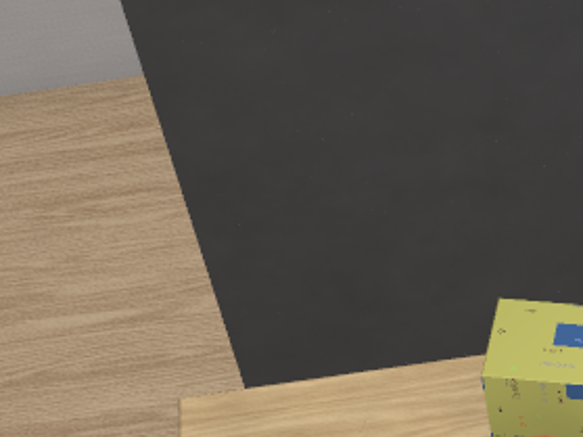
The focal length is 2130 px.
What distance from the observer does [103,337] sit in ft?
7.95

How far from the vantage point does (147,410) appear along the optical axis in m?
2.35

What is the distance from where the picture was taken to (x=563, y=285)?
1.78 metres

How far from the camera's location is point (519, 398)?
1.33 meters
